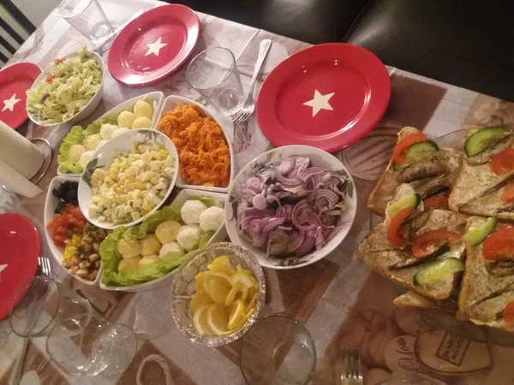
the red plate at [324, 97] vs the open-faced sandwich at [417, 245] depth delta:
27.2 centimeters
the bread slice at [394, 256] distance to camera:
102.4 centimeters
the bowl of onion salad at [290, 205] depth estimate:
112.4 centimeters
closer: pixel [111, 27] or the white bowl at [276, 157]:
The white bowl at [276, 157]
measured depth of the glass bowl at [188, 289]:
110.1 centimeters
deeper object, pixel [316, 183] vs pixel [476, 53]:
Pixel [476, 53]
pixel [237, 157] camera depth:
130.8 centimeters
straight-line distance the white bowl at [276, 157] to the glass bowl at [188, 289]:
27.3 centimeters
